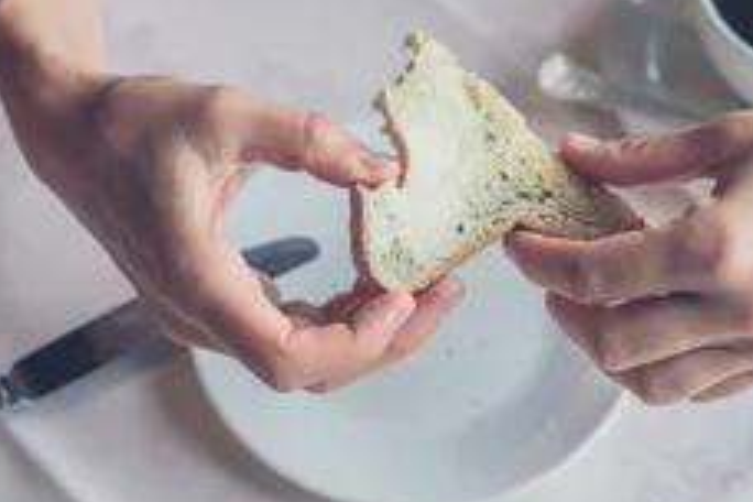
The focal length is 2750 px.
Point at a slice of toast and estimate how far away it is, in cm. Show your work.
Pixel: (464, 176)
Opposite edges: (355, 189), (639, 216)
Size in the image = sqrt((639 - 355)^2 + (216 - 189)^2) = 285 px
Physical size: about 9.1 cm
Depth = focal length * physical size / size in the image = 2750 * 9.1 / 285 = 87.8 cm
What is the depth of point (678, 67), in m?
0.98
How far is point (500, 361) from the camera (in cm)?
92.5
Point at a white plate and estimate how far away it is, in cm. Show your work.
Pixel: (424, 401)
Opposite edges: (229, 232), (576, 454)
Size in the image = sqrt((576 - 229)^2 + (454 - 232)^2) = 412 px
Physical size: about 13.6 cm
Depth = focal length * physical size / size in the image = 2750 * 13.6 / 412 = 90.8 cm
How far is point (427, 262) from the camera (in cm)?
86.6
